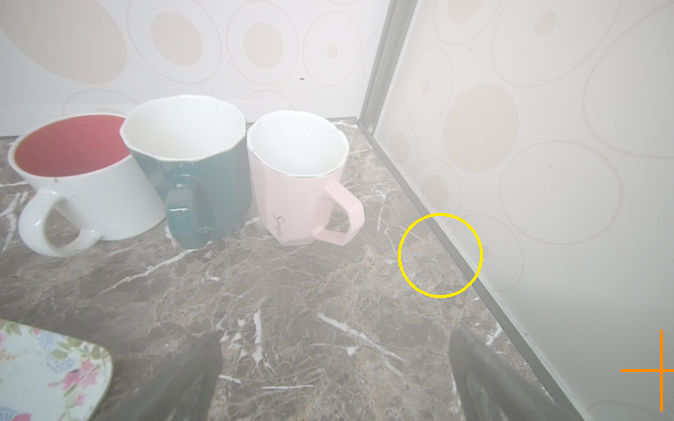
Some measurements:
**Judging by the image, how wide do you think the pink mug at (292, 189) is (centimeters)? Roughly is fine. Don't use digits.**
eight centimetres

